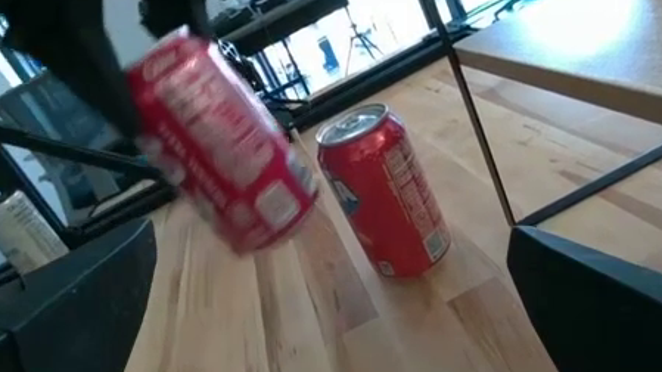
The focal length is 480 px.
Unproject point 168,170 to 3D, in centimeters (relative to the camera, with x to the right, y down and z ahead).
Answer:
(-8.5, -0.8, 24.7)

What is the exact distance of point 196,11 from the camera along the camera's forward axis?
0.280 metres

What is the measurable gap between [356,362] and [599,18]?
0.244 meters

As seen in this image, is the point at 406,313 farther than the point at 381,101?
No

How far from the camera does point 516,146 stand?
0.459 metres

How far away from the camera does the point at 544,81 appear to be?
8.65 inches

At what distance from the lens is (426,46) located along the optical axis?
800 mm

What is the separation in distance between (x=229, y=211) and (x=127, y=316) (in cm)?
16.2

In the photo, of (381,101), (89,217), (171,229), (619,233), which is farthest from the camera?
(89,217)

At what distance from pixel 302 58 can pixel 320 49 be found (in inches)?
5.65

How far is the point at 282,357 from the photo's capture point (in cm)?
35.5

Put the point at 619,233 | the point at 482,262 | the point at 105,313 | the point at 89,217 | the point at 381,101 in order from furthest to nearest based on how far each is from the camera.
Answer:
the point at 89,217 > the point at 381,101 > the point at 482,262 > the point at 619,233 > the point at 105,313

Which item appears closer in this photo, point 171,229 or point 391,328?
point 391,328

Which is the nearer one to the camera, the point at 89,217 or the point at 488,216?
the point at 488,216

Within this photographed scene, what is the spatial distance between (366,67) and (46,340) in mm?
808

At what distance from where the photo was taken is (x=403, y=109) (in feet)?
2.143

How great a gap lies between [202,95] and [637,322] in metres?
0.201

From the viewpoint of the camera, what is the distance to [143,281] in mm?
98

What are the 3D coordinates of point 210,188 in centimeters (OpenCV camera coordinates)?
(-6.3, 0.1, 24.7)

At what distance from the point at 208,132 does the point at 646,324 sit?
0.198m

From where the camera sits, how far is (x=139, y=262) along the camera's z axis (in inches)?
3.70

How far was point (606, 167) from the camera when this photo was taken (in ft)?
1.251

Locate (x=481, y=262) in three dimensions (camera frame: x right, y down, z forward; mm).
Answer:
(107, 54, 354)
